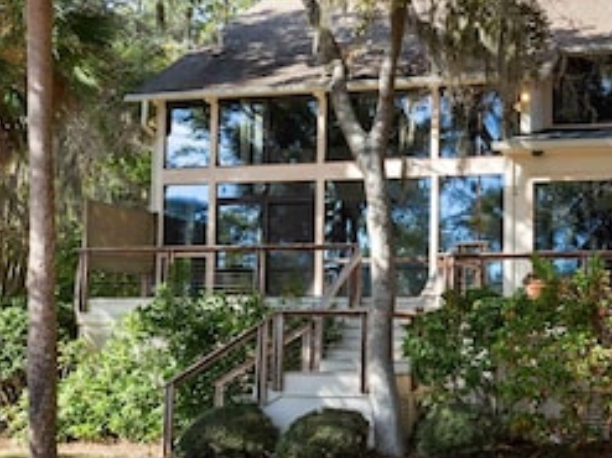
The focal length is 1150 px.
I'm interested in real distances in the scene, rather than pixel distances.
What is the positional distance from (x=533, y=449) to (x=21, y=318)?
9471 mm

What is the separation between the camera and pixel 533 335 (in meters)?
12.8

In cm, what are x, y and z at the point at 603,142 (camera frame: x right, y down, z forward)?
(432, -127, 1634)

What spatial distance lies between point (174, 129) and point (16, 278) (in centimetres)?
505

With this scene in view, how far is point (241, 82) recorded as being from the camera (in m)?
19.7

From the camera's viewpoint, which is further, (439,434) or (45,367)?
(439,434)

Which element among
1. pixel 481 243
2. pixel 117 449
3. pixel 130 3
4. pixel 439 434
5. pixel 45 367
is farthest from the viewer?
pixel 130 3

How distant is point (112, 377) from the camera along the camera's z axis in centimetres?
1632

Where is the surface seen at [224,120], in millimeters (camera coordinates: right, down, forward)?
(-1373, -1887, 20338)

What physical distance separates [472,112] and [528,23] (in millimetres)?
4518

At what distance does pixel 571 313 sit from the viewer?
12830 millimetres

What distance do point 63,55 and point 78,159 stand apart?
32.8 feet

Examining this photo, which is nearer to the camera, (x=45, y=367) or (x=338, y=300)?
(x=45, y=367)

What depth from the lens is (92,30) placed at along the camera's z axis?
45.4 ft

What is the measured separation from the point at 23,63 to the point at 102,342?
208 inches

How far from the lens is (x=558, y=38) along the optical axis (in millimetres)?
17482

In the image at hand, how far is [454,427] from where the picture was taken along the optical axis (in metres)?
12.4

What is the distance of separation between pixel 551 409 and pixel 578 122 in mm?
6060

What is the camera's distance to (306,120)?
20.0 metres

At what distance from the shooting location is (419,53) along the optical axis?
18650mm

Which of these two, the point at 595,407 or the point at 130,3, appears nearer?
the point at 595,407

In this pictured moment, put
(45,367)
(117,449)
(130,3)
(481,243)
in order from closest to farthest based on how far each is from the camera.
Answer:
1. (45,367)
2. (117,449)
3. (481,243)
4. (130,3)

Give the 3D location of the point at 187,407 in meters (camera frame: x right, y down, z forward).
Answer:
(-1.49, 2.29, 15.11)
